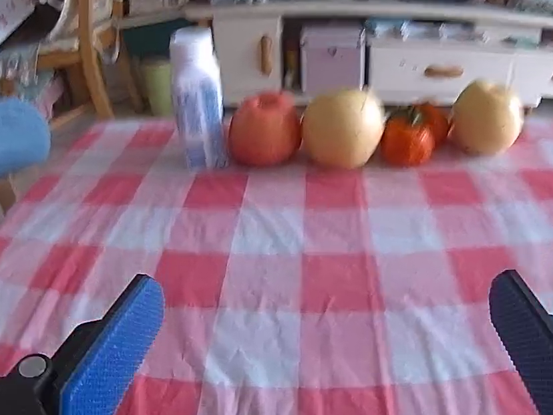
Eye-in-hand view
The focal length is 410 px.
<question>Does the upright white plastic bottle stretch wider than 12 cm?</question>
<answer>No.</answer>
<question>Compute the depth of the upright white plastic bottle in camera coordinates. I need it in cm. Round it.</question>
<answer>The image puts the upright white plastic bottle at a depth of 37 cm.</answer>
